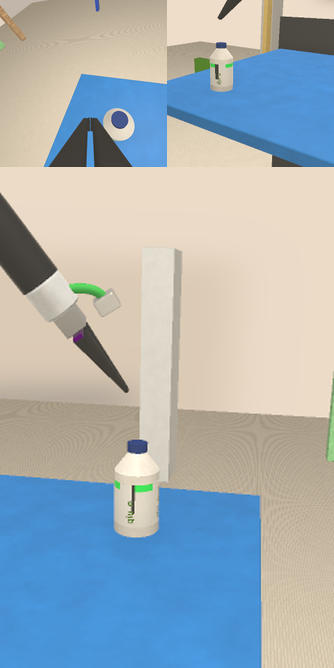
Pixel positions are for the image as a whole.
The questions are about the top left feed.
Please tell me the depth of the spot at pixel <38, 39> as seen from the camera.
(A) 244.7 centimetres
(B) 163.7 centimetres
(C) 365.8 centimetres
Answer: (A) 244.7 centimetres
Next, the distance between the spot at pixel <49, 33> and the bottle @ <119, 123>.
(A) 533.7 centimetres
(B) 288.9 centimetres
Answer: (B) 288.9 centimetres
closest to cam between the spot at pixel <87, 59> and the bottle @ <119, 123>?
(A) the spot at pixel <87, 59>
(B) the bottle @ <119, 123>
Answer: (B) the bottle @ <119, 123>
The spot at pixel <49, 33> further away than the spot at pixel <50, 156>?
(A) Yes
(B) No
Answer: (A) Yes
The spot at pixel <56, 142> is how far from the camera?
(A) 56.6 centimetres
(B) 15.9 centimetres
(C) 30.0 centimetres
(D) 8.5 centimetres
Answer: (C) 30.0 centimetres
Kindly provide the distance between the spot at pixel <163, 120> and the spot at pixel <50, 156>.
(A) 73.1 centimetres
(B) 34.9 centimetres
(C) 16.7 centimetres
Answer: (B) 34.9 centimetres
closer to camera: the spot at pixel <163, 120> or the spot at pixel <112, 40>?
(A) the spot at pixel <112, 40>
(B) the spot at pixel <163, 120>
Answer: (B) the spot at pixel <163, 120>
